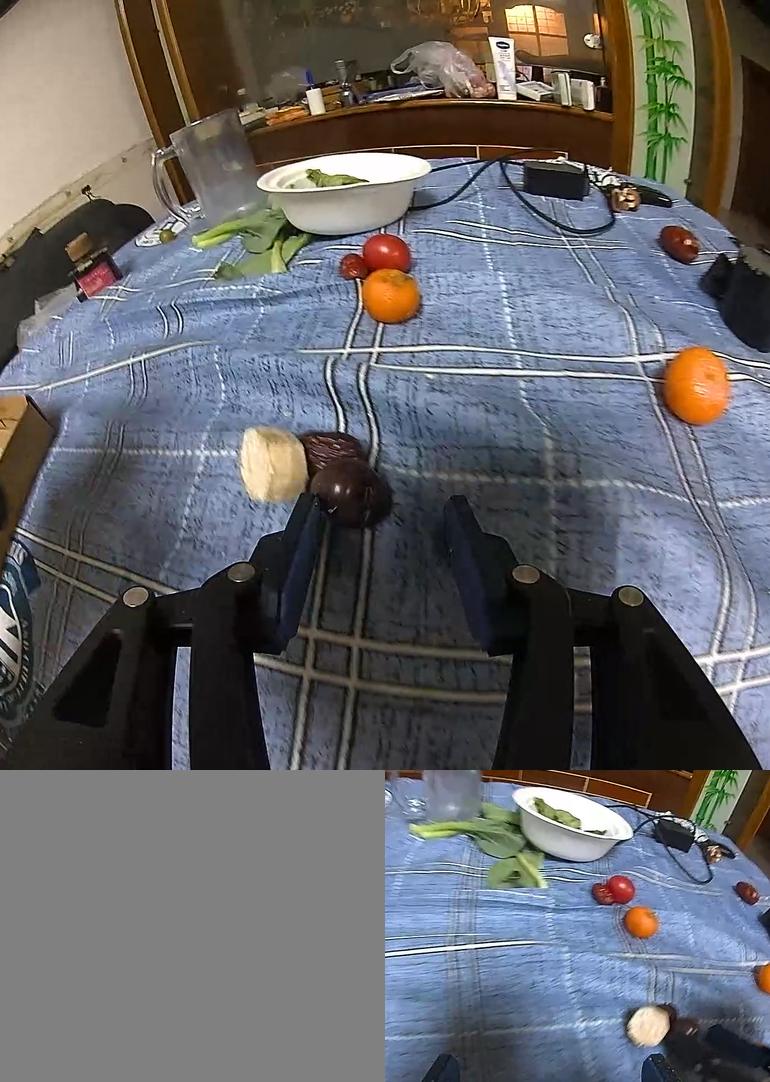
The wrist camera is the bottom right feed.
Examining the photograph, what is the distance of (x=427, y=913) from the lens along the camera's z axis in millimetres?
236

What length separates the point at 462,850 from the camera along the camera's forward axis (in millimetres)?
324

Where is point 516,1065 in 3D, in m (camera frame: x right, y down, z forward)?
(-0.037, 0.087, 0.169)

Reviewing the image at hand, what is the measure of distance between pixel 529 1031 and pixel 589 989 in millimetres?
59

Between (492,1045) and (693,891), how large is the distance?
0.331 metres

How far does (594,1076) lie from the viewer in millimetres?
177

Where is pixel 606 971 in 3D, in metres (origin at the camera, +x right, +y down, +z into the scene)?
(0.023, 0.035, 0.234)

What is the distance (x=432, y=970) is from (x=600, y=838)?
0.217 m

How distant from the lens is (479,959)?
0.710 ft

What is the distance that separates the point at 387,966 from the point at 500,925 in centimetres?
9.8

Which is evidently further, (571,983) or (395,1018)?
(571,983)

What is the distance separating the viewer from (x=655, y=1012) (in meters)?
0.196

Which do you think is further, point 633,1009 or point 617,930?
point 617,930

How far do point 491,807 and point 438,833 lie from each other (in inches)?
3.36

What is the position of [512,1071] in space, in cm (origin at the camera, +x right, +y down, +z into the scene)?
(-4.0, 8.9, 16.6)

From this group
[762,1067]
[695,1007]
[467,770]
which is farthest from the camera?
[467,770]

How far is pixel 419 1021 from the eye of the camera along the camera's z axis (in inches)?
6.70

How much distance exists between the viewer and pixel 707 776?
2.607 ft

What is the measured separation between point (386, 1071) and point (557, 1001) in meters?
0.129

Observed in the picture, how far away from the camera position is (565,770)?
2.628ft

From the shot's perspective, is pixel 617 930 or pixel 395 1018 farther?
pixel 617 930

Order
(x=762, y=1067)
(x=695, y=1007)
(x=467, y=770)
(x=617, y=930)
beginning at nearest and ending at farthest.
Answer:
(x=762, y=1067), (x=695, y=1007), (x=617, y=930), (x=467, y=770)

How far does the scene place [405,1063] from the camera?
0.148 metres
